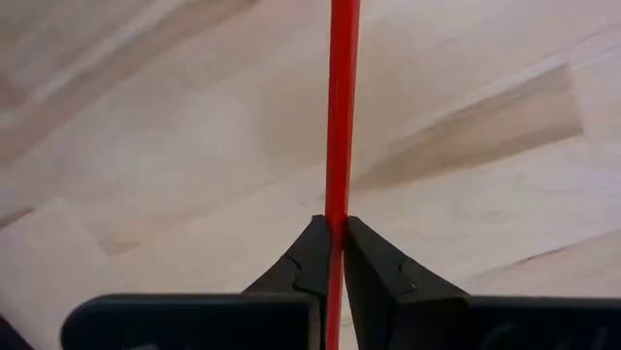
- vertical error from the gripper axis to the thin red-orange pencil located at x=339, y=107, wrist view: 44 millimetres up
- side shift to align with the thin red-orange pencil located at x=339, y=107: 3 millimetres to the left
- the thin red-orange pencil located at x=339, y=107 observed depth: 87 millimetres
